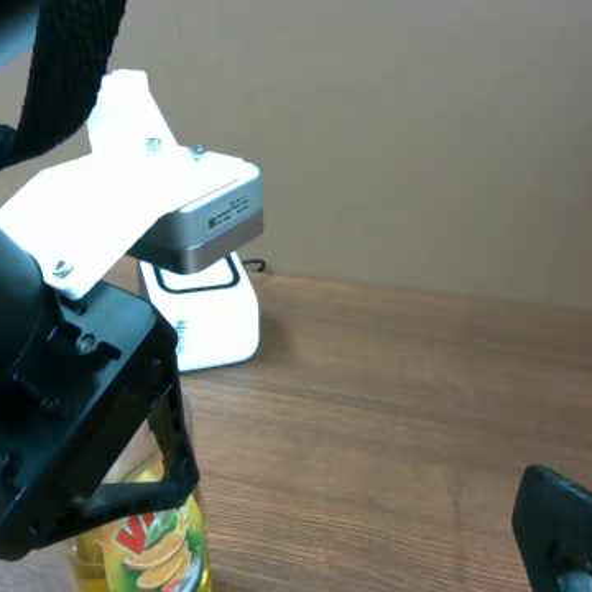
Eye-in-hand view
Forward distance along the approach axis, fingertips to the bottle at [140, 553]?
2.9 inches

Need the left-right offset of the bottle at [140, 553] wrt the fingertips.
1.8 inches to the left

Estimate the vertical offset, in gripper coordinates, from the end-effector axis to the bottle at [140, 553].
4.1 inches down

